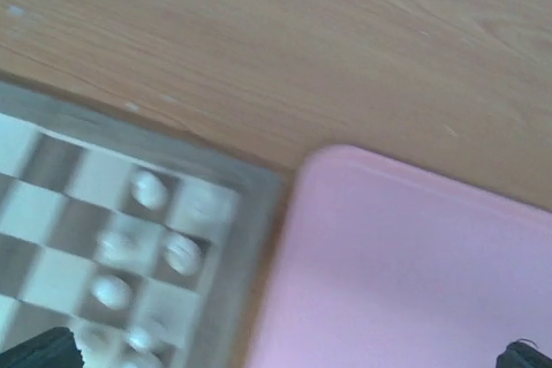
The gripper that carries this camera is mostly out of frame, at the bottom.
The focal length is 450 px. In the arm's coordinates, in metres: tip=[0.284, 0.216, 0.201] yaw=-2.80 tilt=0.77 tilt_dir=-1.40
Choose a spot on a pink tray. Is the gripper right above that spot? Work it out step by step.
Pink tray: at (413, 272)
Where the gripper would land: (240, 351)
Offset right in the image ≈ 0.114 m
Offset up in the image ≈ 0.053 m
Image right, in the arm's axes = (cos(yaw), sin(yaw)) = (cos(-2.80), sin(-2.80)) = (-0.942, -0.335)
Image up, in the arm's axes = (-sin(yaw), cos(yaw)) = (0.335, -0.942)
Move = offset right × image right + offset up × image up = 0.114 × (-0.942, -0.335) + 0.053 × (0.335, -0.942) = (-0.090, -0.088) m
Target = tip + move = (0.284, 0.216) + (-0.090, -0.088) = (0.194, 0.128) m
Distance to move = √((-0.090)² + (-0.088)²) = 0.126 m
Lined up (within 0.02 m)? 0.126 ≥ 0.02, so no
